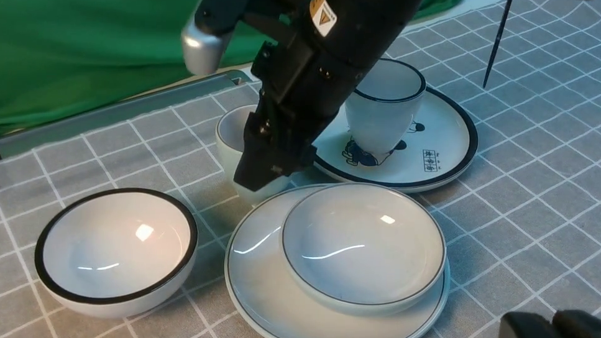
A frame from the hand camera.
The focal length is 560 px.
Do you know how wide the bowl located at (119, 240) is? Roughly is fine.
~11 cm
